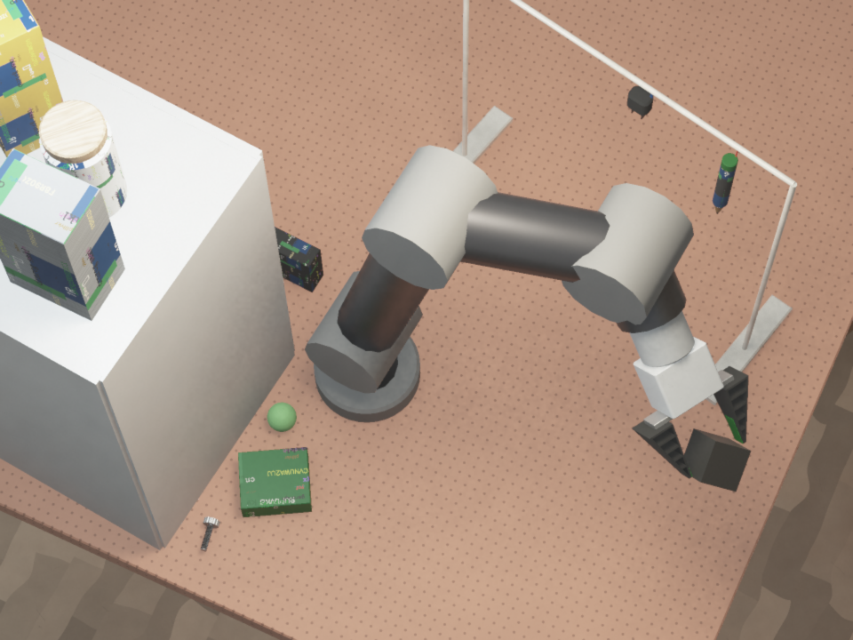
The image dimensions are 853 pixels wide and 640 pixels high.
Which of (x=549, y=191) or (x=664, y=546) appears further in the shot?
(x=549, y=191)

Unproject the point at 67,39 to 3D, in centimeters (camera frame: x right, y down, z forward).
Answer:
(-46.9, -36.6, 276.0)

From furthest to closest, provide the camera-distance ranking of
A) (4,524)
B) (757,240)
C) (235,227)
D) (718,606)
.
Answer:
(4,524) > (757,240) > (718,606) > (235,227)

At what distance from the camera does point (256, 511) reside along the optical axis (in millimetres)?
2462

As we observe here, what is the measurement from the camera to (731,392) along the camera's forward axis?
2.199 meters

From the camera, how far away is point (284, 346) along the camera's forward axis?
2.509 m

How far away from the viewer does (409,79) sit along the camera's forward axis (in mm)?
2729

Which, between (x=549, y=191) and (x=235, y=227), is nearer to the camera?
(x=235, y=227)

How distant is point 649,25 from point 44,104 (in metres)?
0.971

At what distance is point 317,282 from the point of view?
260.0 centimetres

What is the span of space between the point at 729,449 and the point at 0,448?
85.6 centimetres

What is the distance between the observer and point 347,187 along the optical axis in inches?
104.84

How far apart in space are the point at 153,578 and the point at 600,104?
0.828m

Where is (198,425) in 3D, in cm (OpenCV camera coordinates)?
(-25.4, 11.7, 235.5)

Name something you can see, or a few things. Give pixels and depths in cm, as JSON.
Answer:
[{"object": "bolt", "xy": [210, 525], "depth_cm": 246.0}, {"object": "ball", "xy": [282, 417], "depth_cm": 249.5}]

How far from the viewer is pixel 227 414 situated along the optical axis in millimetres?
2432

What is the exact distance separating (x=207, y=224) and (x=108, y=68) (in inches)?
28.19

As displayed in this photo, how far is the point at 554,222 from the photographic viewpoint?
2074 mm
